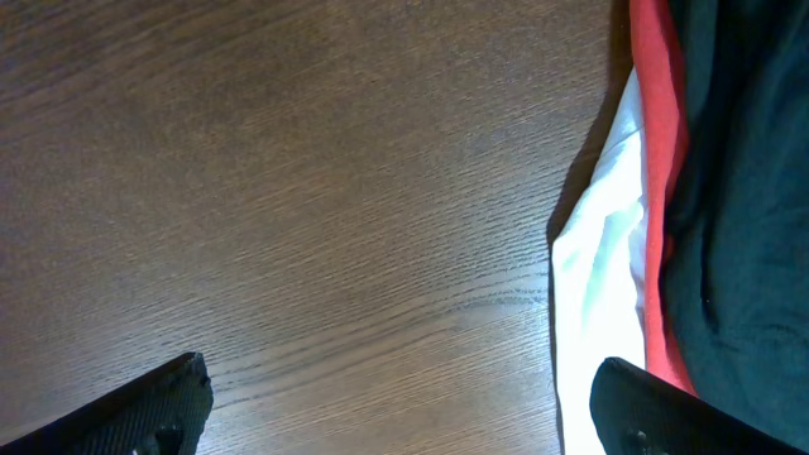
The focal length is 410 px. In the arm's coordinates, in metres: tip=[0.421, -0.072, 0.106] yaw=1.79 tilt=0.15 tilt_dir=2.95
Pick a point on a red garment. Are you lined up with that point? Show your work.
Red garment: at (657, 152)
Where the gripper would land: (388, 226)
Gap right in the image ≈ 0.122 m
Gap up in the image ≈ 0.039 m
Image right, in the arm's axes = (cos(yaw), sin(yaw)) = (cos(1.79), sin(1.79)) = (-0.217, 0.976)
Image up, in the arm's axes = (-sin(yaw), cos(yaw)) = (-0.976, -0.217)
Move = gap right × image right + gap up × image up = 0.122 × (-0.217, 0.976) + 0.039 × (-0.976, -0.217) = (-0.065, 0.111) m
Goal = tip + move = (0.421, -0.072) + (-0.065, 0.111) = (0.356, 0.039) m
Distance to move = √((-0.065)² + 0.111²) = 0.129 m
Lined up (within 0.02 m)? 0.129 ≥ 0.02, so no
